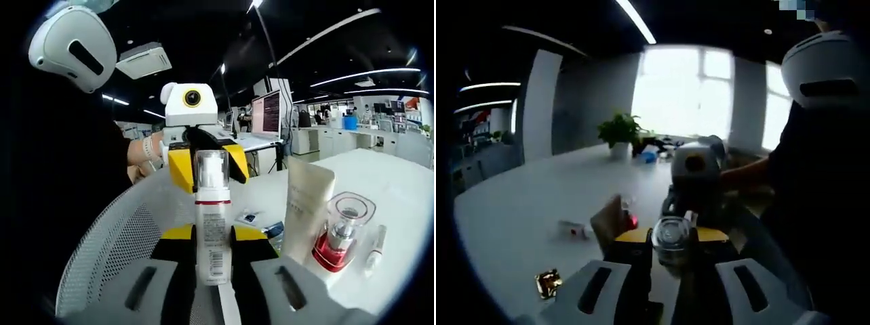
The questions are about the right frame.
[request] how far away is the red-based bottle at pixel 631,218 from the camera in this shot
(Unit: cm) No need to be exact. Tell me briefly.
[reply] About 20 cm from the camera.
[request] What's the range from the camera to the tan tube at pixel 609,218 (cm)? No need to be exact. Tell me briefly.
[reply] 14 cm.
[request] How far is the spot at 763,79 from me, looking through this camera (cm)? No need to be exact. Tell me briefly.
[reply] About 178 cm.
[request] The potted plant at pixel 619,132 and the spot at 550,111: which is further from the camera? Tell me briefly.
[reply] The spot at 550,111.
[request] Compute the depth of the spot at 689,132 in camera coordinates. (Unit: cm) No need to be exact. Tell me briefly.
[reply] Roughly 231 cm.
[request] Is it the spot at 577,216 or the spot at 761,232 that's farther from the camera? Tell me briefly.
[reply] Looks like the spot at 577,216.
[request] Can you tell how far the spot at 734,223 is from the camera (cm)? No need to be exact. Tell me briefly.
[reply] Estimated at 23 cm.
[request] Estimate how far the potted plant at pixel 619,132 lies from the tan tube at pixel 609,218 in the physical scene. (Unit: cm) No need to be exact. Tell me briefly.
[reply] Around 94 cm, point to point.
